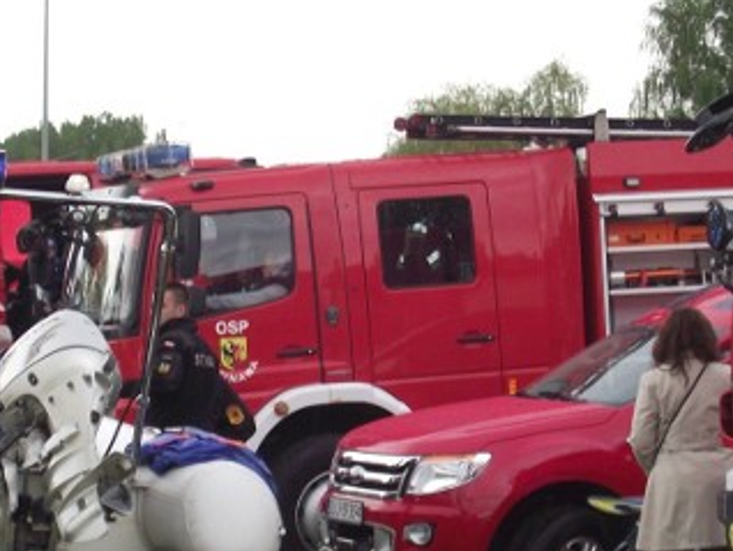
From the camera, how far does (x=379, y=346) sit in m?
16.4

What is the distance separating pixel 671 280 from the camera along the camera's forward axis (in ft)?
55.5

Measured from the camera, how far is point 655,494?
11.6m

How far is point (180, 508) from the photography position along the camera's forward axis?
34.8 ft

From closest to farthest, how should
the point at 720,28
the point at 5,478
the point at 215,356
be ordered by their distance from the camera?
1. the point at 5,478
2. the point at 215,356
3. the point at 720,28

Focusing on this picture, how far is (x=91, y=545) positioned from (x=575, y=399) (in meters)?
4.01

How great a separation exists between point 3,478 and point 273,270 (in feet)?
19.3

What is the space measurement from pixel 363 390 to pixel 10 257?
5.73m

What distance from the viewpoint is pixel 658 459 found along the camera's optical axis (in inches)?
461

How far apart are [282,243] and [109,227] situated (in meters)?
1.86

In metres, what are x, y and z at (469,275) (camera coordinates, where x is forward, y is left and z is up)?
(16.51, -0.70, 0.00)

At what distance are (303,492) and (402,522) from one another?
306 centimetres

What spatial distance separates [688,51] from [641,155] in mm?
44856

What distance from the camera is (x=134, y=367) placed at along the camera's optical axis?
1594cm

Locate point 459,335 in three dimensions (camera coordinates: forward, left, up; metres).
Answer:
(16.48, -0.64, -0.41)

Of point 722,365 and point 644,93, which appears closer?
point 722,365

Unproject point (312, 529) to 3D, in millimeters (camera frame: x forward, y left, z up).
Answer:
(15827, 358, -1673)

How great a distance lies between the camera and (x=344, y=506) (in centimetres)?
1377

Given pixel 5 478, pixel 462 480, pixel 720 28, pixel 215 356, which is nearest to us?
pixel 5 478

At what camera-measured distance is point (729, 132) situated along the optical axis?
1135 centimetres

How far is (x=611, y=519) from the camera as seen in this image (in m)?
13.5

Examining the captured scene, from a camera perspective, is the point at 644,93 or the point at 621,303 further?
the point at 644,93

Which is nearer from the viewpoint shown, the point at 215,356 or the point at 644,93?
the point at 215,356
